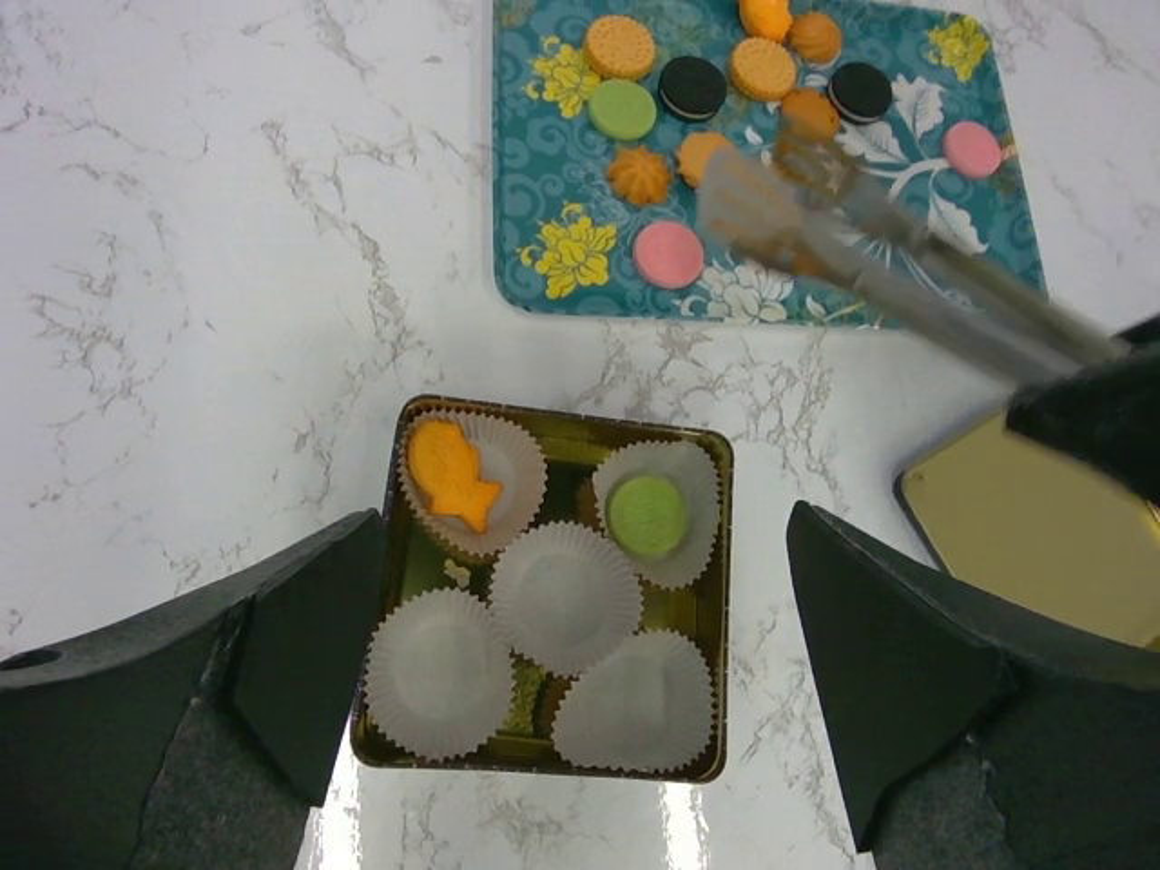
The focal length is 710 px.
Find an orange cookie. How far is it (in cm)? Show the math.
Pixel: (618, 44)
Edge pixels: (584, 42), (654, 51)
Span in pixels = √((654 − 584)² + (51 − 42)²) = 71 px
Real span ≈ 4.7 cm
Distance from the camera = focal length × real span ÷ span in pixels = 710 × 4.7 ÷ 71 = 47.0 cm
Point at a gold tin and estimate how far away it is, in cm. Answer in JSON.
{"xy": [577, 443], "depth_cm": 38.0}
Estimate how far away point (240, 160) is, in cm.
41.3
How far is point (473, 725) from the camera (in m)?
0.326
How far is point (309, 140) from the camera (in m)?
0.425
